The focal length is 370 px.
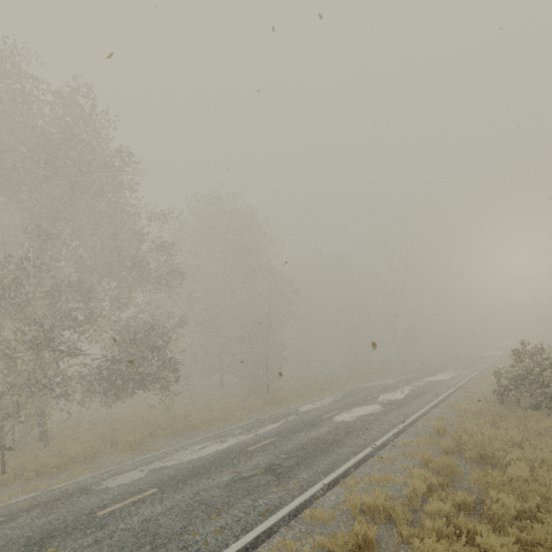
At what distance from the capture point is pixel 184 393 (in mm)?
31670

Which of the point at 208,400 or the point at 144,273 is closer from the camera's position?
the point at 144,273

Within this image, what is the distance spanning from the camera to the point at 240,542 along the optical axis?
6250 mm

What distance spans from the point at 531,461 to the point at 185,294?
27061mm

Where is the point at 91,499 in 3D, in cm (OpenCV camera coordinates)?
(-452, 555, 884)

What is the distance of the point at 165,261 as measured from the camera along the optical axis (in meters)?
20.0

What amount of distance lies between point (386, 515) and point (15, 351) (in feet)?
43.0

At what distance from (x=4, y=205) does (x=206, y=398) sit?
56.1ft

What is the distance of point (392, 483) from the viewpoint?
8.48 meters

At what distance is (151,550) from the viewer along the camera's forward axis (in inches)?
244

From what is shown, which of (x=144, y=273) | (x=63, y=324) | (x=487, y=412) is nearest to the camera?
(x=487, y=412)

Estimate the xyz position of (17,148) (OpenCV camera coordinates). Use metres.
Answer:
(-10.73, -5.16, 16.52)

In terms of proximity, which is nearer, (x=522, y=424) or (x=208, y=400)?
(x=522, y=424)

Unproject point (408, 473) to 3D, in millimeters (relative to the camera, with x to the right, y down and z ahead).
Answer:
(3411, 5086, 8829)

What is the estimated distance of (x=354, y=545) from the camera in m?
5.71

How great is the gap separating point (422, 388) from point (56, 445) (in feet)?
63.5

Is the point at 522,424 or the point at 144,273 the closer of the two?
the point at 522,424

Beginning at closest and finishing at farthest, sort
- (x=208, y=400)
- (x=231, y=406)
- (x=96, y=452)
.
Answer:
(x=96, y=452) < (x=231, y=406) < (x=208, y=400)

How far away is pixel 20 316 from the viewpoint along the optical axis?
13374mm

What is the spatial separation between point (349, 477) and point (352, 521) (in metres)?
2.03
